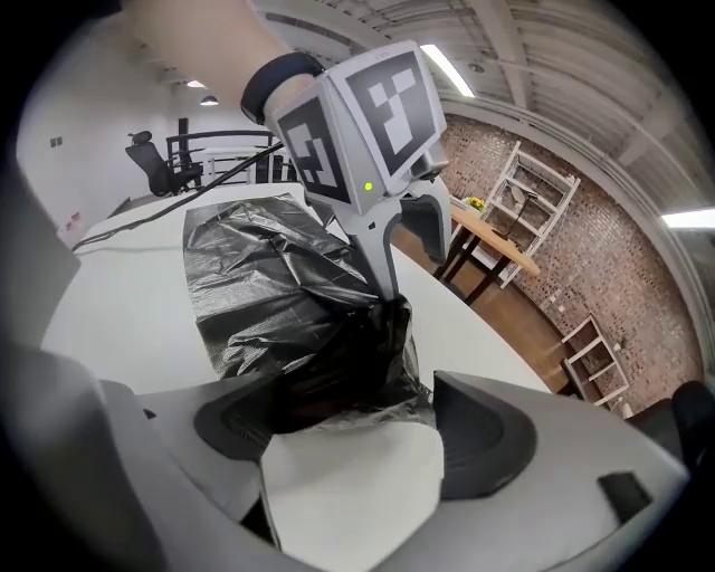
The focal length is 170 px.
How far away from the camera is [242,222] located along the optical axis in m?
0.223

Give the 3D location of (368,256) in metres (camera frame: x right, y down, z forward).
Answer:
(0.006, -0.025, 0.131)

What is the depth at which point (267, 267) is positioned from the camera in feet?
0.451

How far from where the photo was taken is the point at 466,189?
2.606m

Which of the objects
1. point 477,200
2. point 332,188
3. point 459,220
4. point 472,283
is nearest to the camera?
point 332,188

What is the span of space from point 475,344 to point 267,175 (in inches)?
121.48

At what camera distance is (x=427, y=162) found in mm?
90

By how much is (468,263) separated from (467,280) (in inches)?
25.14

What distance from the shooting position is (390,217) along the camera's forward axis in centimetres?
12.2

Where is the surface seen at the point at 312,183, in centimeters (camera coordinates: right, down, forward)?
(-3.1, -6.7, 9.6)

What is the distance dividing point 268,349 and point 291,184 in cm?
51.6

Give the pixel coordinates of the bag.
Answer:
(268, 279)

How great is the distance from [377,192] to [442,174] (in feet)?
12.869

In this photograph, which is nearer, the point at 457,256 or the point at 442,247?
the point at 442,247

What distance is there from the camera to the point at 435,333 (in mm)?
174

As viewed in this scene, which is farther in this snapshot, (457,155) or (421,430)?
(457,155)

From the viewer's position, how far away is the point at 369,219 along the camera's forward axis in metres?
0.114

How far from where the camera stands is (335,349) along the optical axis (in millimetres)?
106
